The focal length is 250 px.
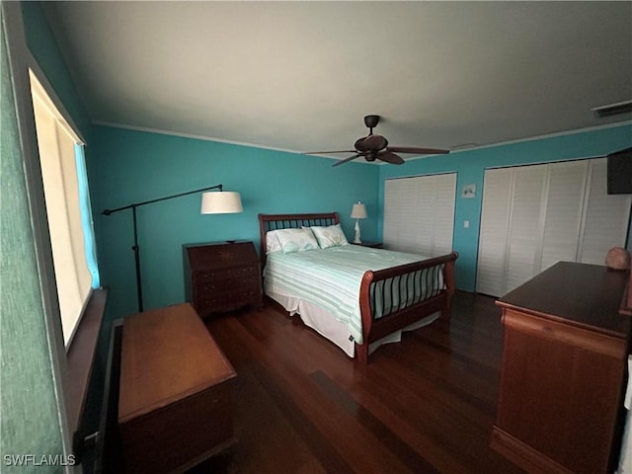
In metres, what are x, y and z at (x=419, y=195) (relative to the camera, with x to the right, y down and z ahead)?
(1.89, -0.77, 4.57)

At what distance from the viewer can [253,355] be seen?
2.29 metres

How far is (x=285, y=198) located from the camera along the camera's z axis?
399 centimetres

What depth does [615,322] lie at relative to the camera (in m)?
1.11

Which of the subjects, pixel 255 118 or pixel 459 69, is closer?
pixel 459 69

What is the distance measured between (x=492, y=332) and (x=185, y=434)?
2928 millimetres

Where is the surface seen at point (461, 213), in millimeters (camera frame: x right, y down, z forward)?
(2348, -374, 4023)

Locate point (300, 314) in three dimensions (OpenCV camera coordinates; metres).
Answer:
(-0.18, 0.91, 2.94)

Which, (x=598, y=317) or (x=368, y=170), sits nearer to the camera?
(x=598, y=317)

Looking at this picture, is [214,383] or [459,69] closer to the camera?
[214,383]

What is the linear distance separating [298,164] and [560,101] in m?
3.07

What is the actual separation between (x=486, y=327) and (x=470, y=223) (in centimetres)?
175

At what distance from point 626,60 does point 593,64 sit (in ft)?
0.50

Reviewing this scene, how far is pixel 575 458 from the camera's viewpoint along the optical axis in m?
1.18

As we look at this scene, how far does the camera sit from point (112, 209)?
106 inches

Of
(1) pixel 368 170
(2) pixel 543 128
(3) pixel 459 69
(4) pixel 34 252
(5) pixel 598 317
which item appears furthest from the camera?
(1) pixel 368 170

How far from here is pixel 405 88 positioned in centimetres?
191

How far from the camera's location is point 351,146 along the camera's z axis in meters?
3.78

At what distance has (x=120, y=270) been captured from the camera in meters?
2.80

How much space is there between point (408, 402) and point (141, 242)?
10.2 ft

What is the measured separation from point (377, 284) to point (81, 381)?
1.95 metres

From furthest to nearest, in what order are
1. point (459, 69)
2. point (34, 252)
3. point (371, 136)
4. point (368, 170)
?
1. point (368, 170)
2. point (371, 136)
3. point (459, 69)
4. point (34, 252)

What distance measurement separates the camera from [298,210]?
13.6 feet
